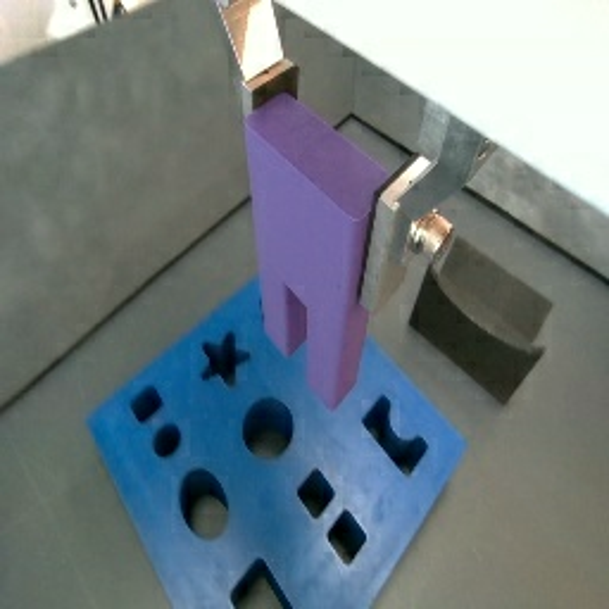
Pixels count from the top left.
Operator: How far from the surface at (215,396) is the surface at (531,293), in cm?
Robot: About 36.1 cm.
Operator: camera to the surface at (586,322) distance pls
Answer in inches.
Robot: About 17.8 in.
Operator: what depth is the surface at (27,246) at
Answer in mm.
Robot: About 366 mm.
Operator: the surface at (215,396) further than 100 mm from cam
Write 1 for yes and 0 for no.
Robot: 1
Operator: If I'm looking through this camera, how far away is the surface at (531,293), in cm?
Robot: About 42.3 cm.
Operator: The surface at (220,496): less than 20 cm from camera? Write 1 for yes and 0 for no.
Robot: 0
